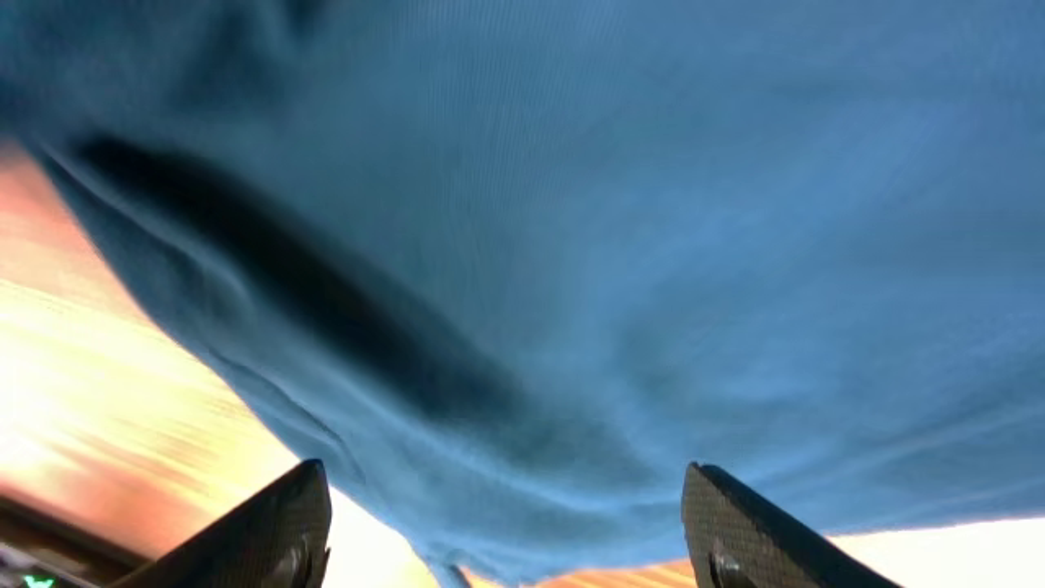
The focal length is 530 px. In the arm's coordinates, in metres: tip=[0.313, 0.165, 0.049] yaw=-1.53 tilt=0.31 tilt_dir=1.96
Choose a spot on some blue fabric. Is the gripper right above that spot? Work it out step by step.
Blue fabric: pixel (564, 245)
Spot straight below the gripper: (583, 310)
Gap right in the picture ≈ -0.006 m
Gap up in the picture ≈ 0.019 m
Picture right, in the arm's axes = (cos(yaw), sin(yaw)) = (cos(-1.53), sin(-1.53)) = (0.041, -0.999)
Picture up, in the arm's axes = (-sin(yaw), cos(yaw)) = (0.999, 0.041)
Move = gap right × picture right + gap up × picture up = -0.006 × (0.041, -0.999) + 0.019 × (0.999, 0.041) = (0.019, 0.007) m
Goal = tip + move = (0.313, 0.165) + (0.019, 0.007) = (0.332, 0.172) m
Length of the move = √(0.019² + 0.007²) = 0.02025 m
Lined up (within 0.02 m)? 0.02025 ≥ 0.02, so no
